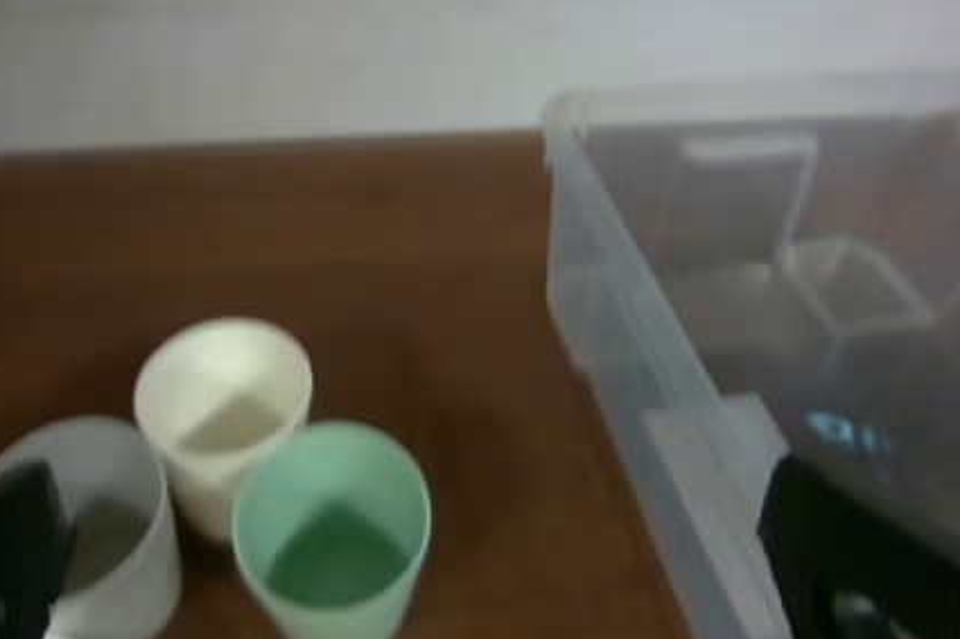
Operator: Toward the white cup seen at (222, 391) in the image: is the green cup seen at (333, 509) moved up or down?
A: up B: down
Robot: A
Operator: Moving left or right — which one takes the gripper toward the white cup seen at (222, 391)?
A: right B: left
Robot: B
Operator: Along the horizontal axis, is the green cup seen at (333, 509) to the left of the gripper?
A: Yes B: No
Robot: A
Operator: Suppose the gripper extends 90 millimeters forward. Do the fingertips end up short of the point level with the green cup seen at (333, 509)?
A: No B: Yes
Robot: B
